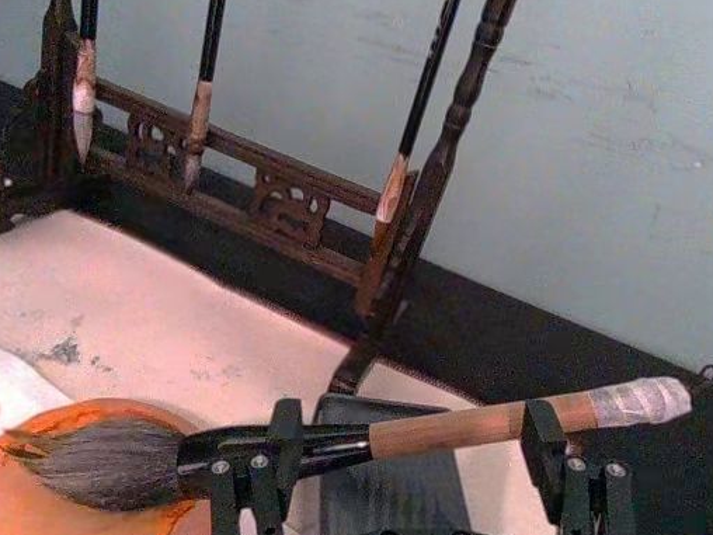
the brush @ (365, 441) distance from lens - 0.202m.
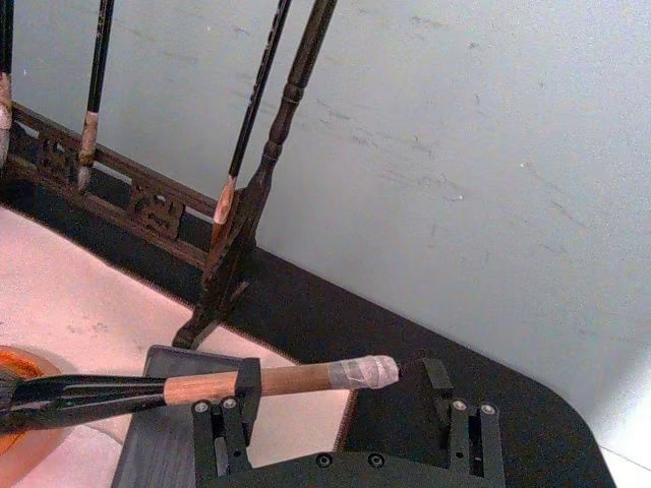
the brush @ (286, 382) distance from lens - 0.192m.
